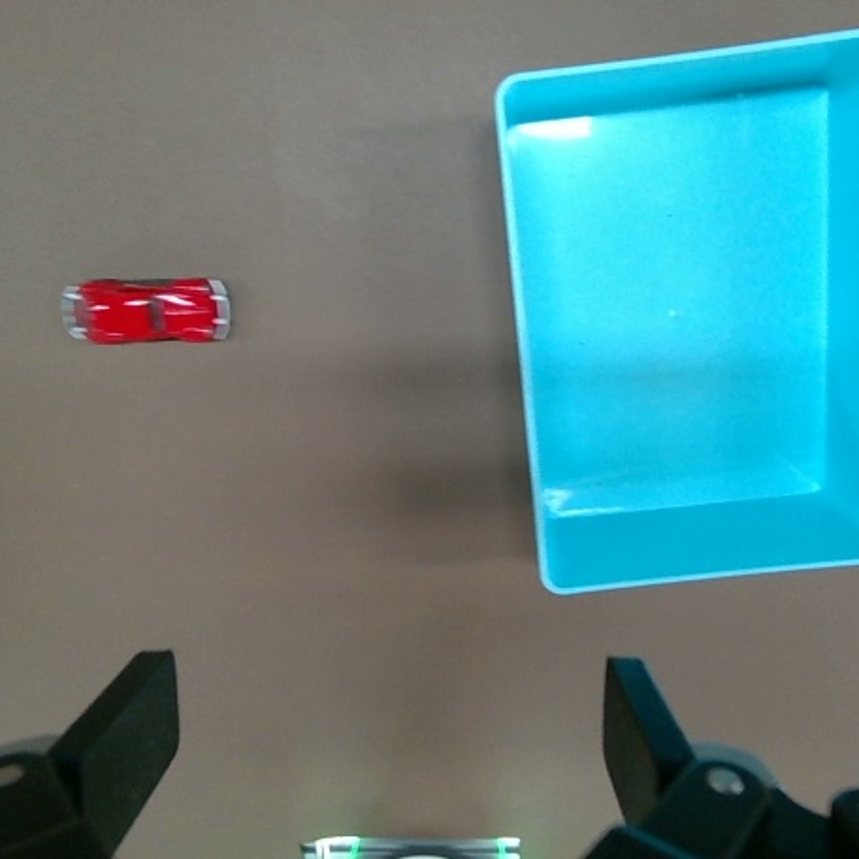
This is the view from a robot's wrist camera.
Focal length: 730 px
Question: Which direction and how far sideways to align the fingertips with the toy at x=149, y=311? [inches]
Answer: 7.4 to the left

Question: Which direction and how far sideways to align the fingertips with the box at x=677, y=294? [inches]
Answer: 7.2 to the right

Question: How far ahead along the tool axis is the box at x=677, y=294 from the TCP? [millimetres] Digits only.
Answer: 375

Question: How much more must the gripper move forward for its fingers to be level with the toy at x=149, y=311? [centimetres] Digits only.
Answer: 34.7

